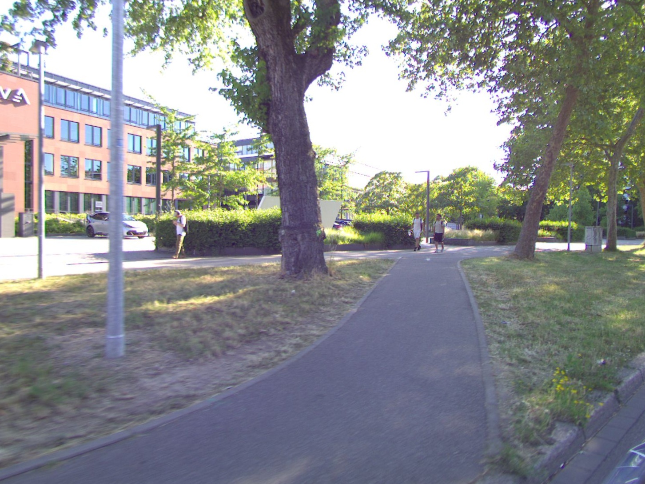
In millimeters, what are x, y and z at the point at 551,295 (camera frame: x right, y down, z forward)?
(4434, 988, 8963)

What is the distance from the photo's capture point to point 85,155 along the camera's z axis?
157 ft

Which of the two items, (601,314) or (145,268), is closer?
(601,314)

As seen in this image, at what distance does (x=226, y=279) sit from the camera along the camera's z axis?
885 centimetres

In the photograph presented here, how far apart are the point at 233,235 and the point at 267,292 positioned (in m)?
8.11

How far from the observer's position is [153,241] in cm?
1595

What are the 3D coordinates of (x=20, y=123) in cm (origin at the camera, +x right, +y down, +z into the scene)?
(-2561, -965, 3530)

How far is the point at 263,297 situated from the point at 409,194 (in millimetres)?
46263

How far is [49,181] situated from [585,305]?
49.7 meters

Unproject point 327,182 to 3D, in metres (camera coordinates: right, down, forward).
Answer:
(0.51, -6.47, 50.02)

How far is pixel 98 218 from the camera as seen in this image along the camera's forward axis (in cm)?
2577

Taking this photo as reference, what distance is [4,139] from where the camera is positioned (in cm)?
3431

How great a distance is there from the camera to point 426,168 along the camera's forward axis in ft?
96.5

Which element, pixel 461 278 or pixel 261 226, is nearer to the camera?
pixel 461 278

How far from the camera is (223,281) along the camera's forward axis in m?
8.56

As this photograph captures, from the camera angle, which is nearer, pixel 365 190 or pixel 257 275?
pixel 257 275

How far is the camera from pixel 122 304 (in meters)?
6.37

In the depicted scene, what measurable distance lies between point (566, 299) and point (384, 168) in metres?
44.6

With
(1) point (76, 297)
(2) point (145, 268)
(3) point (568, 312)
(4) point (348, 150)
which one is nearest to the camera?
(1) point (76, 297)

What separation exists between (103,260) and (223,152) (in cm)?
2573

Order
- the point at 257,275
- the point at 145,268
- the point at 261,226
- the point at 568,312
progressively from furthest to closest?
1. the point at 261,226
2. the point at 145,268
3. the point at 257,275
4. the point at 568,312

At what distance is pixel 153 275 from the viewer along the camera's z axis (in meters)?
9.28

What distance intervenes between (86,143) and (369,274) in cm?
4744
